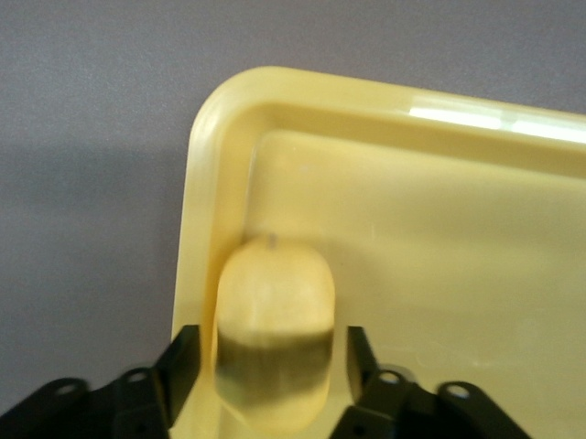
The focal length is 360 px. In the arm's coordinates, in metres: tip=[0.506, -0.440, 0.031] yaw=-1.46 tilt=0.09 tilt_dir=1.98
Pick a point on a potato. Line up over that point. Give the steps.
Potato: pixel (274, 334)
Going straight down, the gripper lands at: (273, 357)
Error right in the picture ~ 0.002 m
Error up in the picture ~ 0.015 m
Picture right, in the arm's axes = (cos(yaw), sin(yaw)) = (cos(-1.46), sin(-1.46)) = (0.111, -0.994)
Picture up, in the arm's axes = (-sin(yaw), cos(yaw)) = (0.994, 0.111)
Move = error right * picture right + error up * picture up = 0.002 * (0.111, -0.994) + 0.015 * (0.994, 0.111) = (0.015, 0.000) m
Target = tip + move = (0.506, -0.440) + (0.015, 0.000) = (0.521, -0.440) m
Length of the move = sqrt(0.015**2 + 0.000**2) = 0.015 m
Already lined up (within 0.02 m)? 0.015 < 0.02, so yes
